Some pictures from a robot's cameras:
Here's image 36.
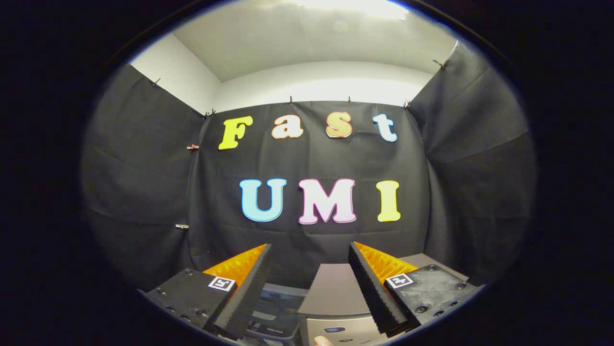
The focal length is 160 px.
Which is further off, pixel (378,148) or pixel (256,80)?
Pixel (256,80) is the farther one.
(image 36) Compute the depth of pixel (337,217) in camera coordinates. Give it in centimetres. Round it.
Roughly 91 centimetres from the viewpoint.
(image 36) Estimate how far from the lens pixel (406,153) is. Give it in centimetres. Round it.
It's about 99 centimetres away.
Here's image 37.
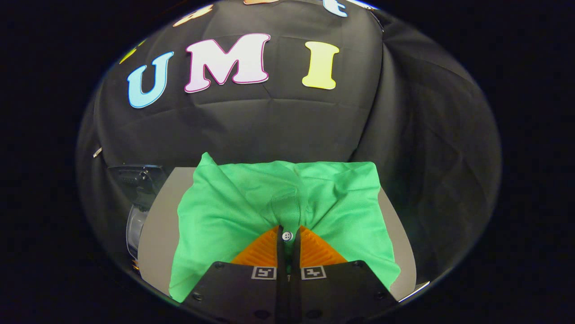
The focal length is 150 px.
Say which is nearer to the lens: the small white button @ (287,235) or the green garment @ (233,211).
The closer one is the small white button.
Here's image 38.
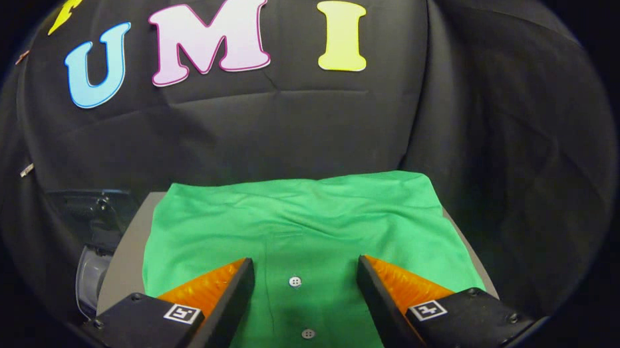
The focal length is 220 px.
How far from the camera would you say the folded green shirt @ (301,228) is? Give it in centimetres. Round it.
Roughly 18 centimetres.
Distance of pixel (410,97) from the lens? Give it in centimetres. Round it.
69 centimetres from the camera.
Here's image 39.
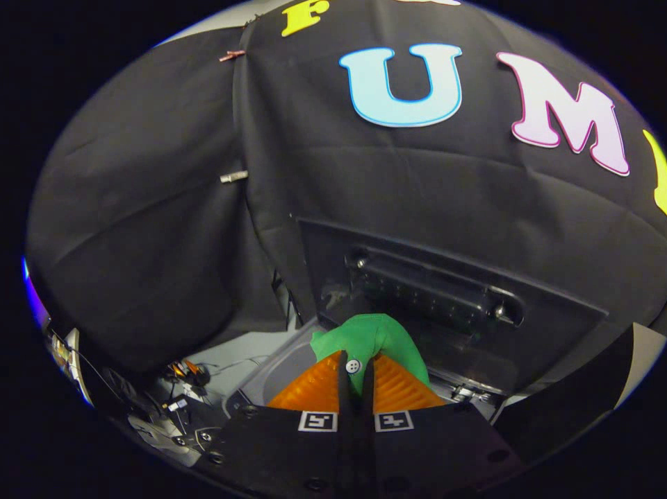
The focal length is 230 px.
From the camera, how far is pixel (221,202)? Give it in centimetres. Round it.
Estimated at 77 centimetres.
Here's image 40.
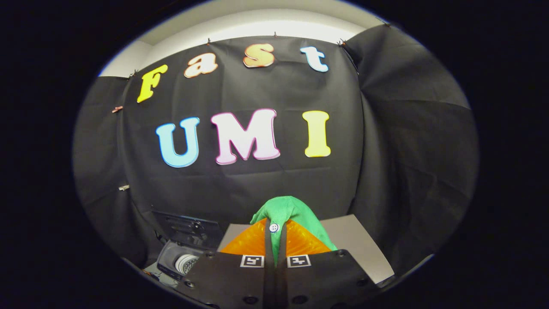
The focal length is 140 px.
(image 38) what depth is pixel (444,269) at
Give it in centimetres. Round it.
Estimated at 14 centimetres.
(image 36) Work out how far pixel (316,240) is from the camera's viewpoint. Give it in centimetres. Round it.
Close to 87 centimetres.
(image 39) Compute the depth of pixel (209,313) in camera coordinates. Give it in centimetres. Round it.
That's 87 centimetres.
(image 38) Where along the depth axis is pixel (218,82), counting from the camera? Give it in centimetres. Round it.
About 53 centimetres from the camera.
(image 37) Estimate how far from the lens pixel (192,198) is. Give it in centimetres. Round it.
I'd say 15 centimetres.
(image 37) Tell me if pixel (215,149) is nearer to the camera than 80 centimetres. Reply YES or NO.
YES
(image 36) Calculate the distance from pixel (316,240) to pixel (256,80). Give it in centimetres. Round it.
About 218 centimetres.
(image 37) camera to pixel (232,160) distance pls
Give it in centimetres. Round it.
I'd say 71 centimetres.
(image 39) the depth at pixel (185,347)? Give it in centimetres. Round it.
I'd say 81 centimetres.
